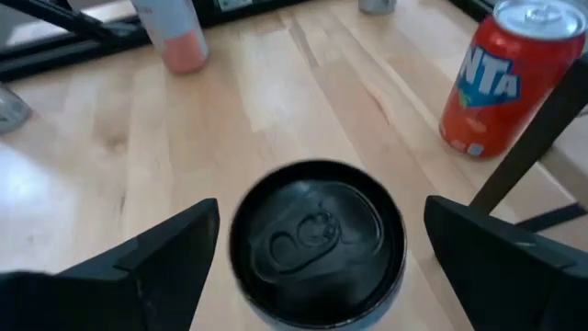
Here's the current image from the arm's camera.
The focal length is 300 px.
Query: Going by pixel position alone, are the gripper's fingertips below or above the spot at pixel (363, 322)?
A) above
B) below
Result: A
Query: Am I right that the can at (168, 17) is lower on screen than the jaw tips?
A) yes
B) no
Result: B
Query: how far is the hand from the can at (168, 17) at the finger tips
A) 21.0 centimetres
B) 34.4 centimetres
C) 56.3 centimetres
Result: B
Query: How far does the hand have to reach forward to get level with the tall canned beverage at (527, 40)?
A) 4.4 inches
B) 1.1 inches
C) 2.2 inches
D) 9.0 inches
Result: A
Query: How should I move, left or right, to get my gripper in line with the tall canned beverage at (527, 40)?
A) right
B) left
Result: A
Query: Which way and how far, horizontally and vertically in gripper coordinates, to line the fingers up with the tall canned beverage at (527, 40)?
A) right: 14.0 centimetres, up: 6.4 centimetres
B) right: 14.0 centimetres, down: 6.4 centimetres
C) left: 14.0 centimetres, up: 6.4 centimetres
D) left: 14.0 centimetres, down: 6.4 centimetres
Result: A
